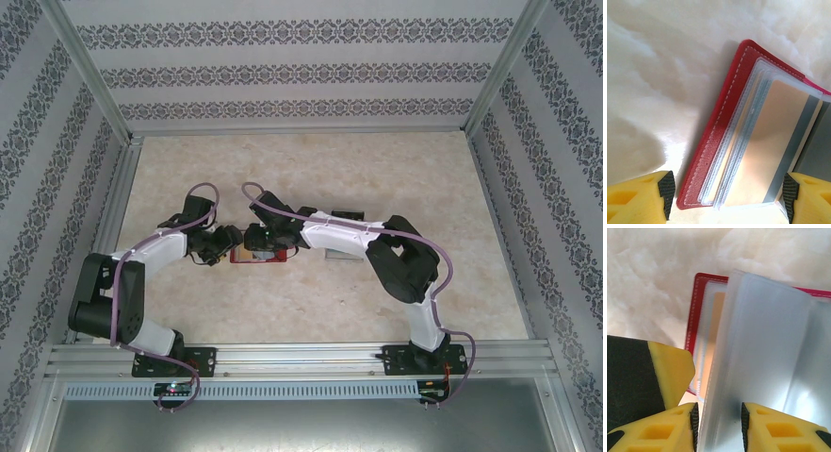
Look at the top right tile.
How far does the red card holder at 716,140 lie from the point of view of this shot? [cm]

Roughly 10.6 centimeters.

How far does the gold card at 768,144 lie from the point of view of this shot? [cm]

Roughly 11.8 centimeters.

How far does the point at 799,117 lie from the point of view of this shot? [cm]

Roughly 12.3 centimeters.

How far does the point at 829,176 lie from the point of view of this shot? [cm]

Roughly 10.9 centimeters.

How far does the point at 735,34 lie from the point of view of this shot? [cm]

Roughly 9.9 centimeters.

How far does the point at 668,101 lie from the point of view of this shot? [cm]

Roughly 9.4 centimeters.

